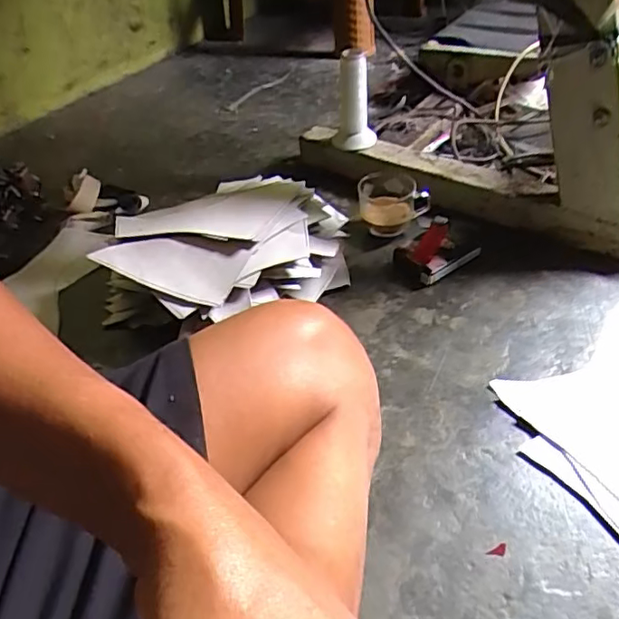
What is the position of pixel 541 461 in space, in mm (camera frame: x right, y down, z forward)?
(205, 135, 520)

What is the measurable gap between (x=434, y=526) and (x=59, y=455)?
0.342 m

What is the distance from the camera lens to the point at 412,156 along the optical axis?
0.834m

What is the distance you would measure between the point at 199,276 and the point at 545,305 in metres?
0.382

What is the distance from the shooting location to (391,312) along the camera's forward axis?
0.671m

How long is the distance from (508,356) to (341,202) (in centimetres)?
34.3

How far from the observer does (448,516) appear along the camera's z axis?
1.599 ft

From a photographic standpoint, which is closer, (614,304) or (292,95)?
(614,304)

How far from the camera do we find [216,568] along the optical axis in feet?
0.600

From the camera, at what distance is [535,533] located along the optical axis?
473 millimetres

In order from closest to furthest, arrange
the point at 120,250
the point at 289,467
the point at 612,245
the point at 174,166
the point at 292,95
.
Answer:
1. the point at 289,467
2. the point at 120,250
3. the point at 612,245
4. the point at 174,166
5. the point at 292,95

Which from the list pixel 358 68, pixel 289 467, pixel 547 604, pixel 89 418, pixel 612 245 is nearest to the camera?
pixel 89 418

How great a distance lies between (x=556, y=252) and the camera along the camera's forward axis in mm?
723

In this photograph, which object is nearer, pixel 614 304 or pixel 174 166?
pixel 614 304

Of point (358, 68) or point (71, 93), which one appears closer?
point (358, 68)

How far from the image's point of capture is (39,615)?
307 mm

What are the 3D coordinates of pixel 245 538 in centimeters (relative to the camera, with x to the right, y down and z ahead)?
(-2.1, 7.6, 19.6)

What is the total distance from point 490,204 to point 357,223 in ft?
0.569

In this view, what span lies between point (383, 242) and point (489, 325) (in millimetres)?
206

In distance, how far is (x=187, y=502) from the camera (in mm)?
200

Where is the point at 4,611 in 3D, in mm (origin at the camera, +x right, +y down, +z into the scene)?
(-156, 154, 300)

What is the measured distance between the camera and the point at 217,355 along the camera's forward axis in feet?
1.311

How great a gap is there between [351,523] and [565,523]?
8.66 inches
